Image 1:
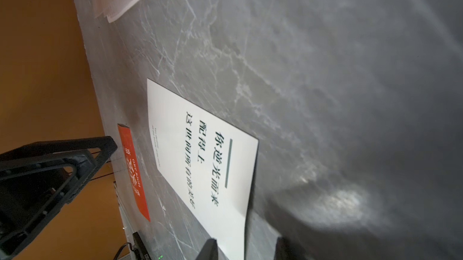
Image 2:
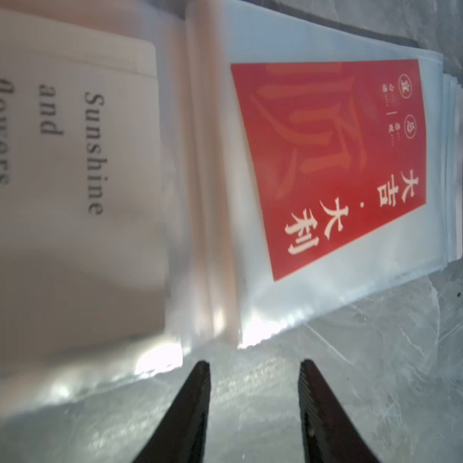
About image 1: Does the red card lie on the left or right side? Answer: left
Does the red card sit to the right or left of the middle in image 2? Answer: right
